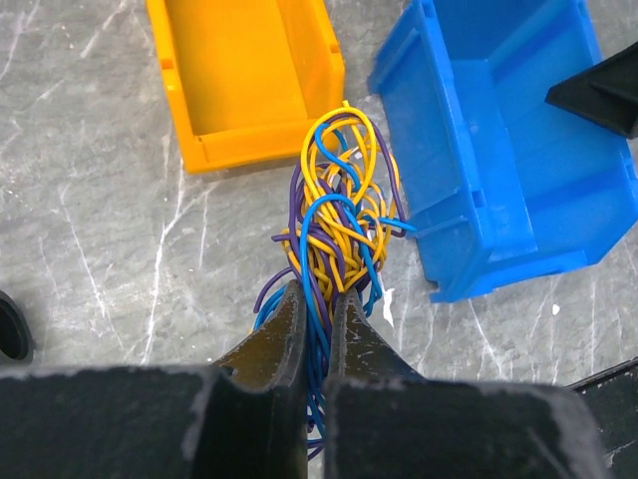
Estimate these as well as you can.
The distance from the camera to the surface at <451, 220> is 29.7 cm.
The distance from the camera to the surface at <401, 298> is 37.0 cm.
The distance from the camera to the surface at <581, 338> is 40.8 cm.
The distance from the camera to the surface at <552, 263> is 34.7 cm.
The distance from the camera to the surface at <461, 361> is 37.4 cm.
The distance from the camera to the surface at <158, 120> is 34.6 cm.
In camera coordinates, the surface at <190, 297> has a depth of 33.1 cm.
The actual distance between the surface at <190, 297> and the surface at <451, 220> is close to 20.0 cm.
